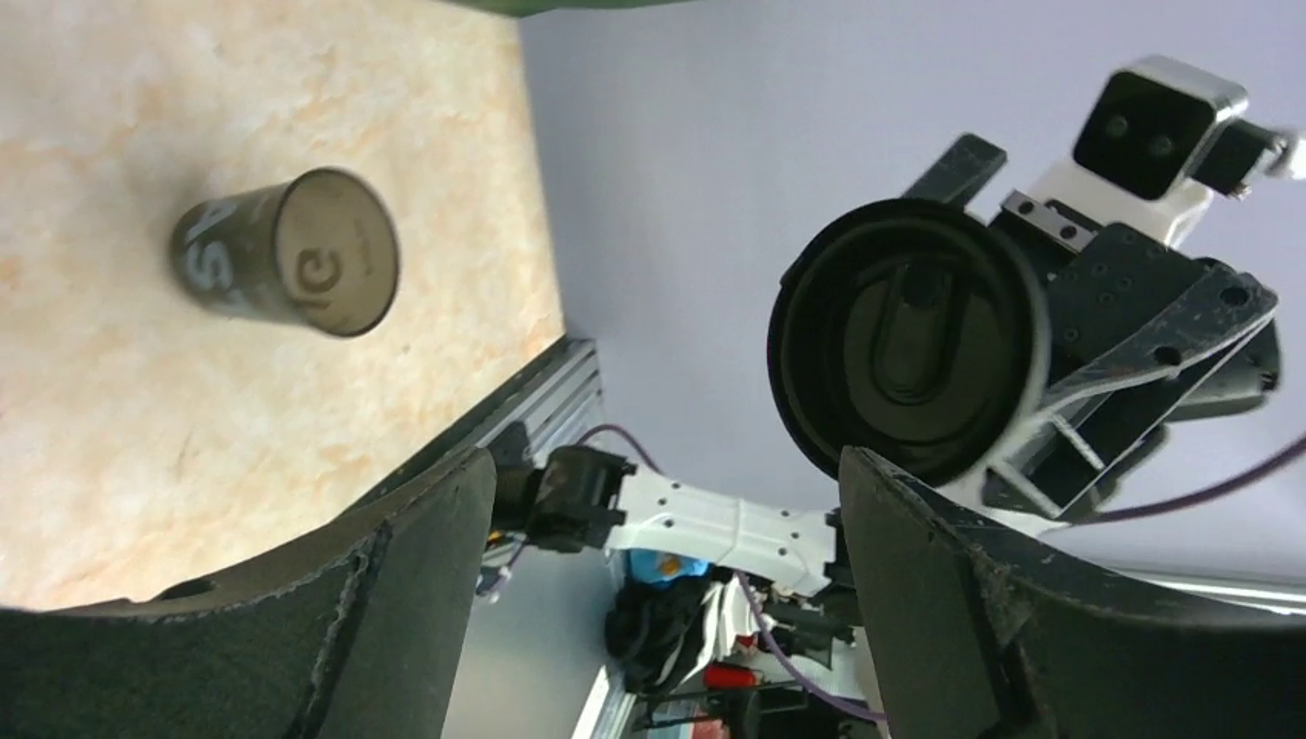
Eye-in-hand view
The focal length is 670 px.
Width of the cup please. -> approximately 7.4 cm
